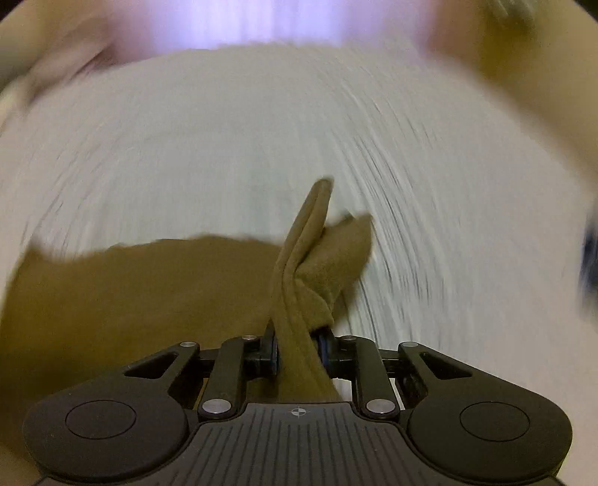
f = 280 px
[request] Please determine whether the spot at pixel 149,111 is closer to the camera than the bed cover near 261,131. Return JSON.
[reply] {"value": false}
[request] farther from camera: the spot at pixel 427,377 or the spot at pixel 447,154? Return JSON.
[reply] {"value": "spot at pixel 447,154"}
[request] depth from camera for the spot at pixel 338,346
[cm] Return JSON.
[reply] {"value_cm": 9.8}
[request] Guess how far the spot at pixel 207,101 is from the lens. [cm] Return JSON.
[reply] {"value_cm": 38.5}
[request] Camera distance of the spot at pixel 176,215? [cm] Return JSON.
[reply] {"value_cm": 24.1}
